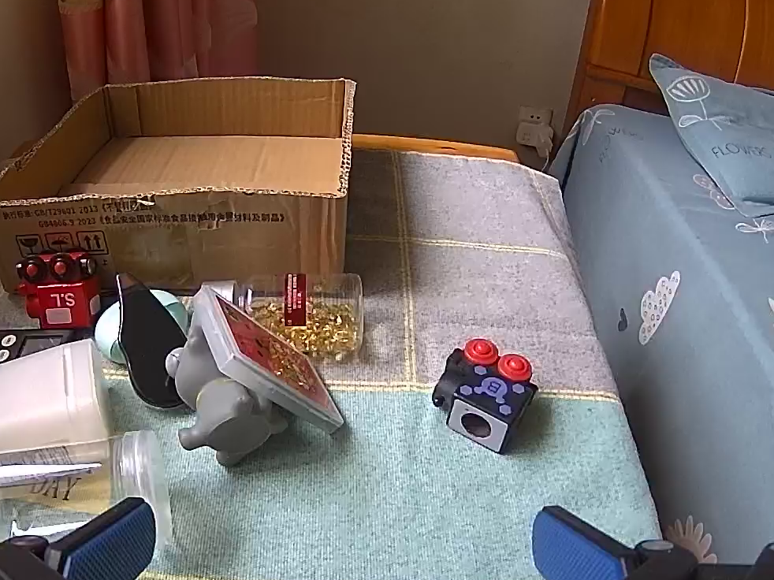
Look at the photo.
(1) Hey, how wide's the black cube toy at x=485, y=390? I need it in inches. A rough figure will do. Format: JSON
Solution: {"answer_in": 2}
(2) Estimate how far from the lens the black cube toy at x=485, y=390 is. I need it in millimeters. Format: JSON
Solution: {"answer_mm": 305}
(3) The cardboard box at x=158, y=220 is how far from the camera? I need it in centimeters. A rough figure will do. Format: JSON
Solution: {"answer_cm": 34}
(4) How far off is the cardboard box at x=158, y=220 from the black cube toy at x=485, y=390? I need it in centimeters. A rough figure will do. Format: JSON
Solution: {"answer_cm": 22}
